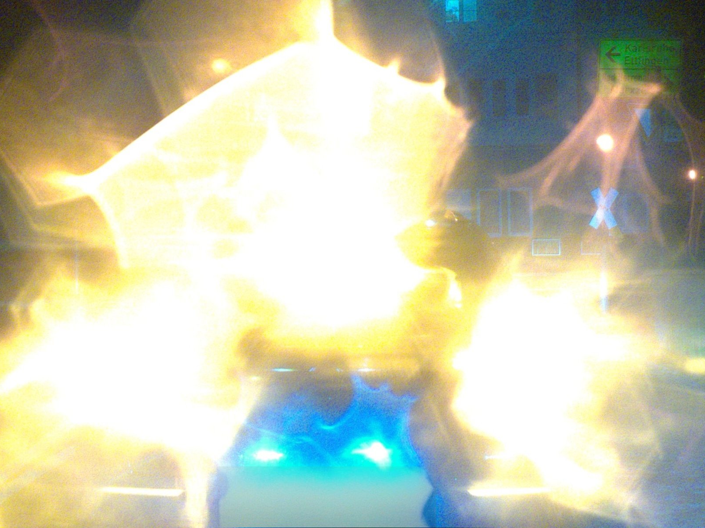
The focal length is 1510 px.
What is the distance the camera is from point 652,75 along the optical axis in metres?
26.4

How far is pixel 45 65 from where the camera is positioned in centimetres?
7182

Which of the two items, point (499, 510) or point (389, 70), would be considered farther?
point (389, 70)

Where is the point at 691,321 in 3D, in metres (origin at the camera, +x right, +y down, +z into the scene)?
(3.48, 0.59, 15.50)

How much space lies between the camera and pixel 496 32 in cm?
4903

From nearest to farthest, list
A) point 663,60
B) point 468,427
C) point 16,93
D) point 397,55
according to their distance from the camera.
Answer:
point 468,427, point 663,60, point 397,55, point 16,93

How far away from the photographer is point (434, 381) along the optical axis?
193 inches

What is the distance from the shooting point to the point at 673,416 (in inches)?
465

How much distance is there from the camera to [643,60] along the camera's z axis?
87.0 feet

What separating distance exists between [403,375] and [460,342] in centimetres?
22

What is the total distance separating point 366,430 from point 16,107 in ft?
214

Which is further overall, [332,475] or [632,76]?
[632,76]

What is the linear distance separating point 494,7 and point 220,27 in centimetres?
924

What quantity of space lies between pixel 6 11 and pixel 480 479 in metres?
67.9

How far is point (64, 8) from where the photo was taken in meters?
71.6

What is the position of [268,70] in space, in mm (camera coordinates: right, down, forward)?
(-2804, -6426, 50362)

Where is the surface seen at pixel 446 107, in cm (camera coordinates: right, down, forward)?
(306, -507, 4913)

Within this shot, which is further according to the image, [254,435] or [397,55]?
[397,55]

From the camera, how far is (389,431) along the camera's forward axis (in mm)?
4892

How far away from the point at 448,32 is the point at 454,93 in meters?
2.00

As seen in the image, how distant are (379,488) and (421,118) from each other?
147ft

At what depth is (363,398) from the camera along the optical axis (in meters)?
4.90

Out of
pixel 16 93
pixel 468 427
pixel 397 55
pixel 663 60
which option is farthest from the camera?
pixel 16 93
